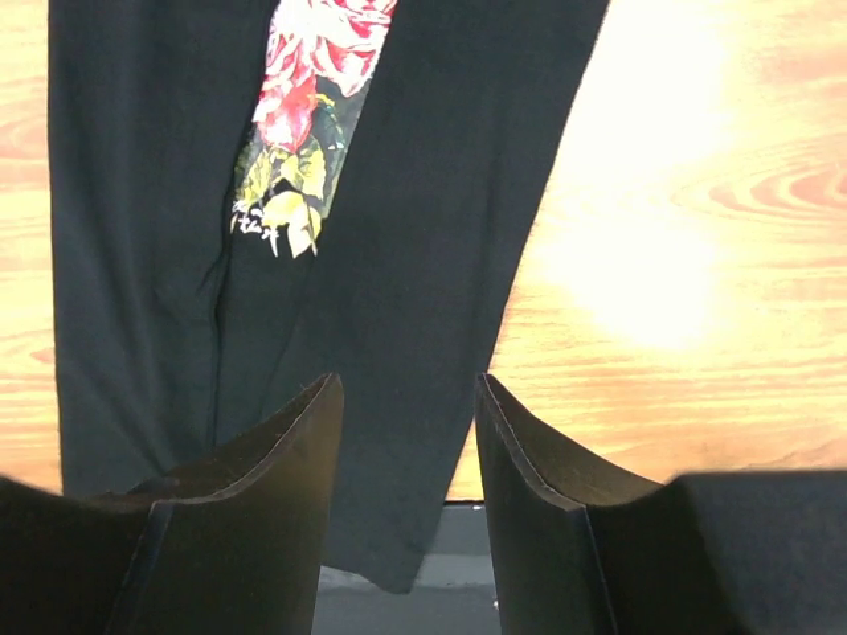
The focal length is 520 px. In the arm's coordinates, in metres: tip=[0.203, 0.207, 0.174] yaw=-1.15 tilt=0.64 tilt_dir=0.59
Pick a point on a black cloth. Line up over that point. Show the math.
Black cloth: pixel (189, 331)
Where the gripper would land: (450, 288)
Error right in the image: about -0.163 m
Error up in the image: about -0.028 m
Image right, in the arm's axes = (cos(yaw), sin(yaw)) = (cos(-1.15), sin(-1.15)) = (0.408, -0.913)
Image up, in the arm's axes = (-sin(yaw), cos(yaw)) = (0.913, 0.408)
Move = error right * image right + error up * image up = -0.163 * (0.408, -0.913) + (-0.028) * (0.913, 0.408) = (-0.092, 0.137) m
Goal = tip + move = (0.203, 0.207) + (-0.092, 0.137) = (0.111, 0.344) m
Distance to move = sqrt((-0.092)^2 + 0.137^2) = 0.165 m
Lined up already (within 0.02 m)? 0.165 >= 0.02, so no
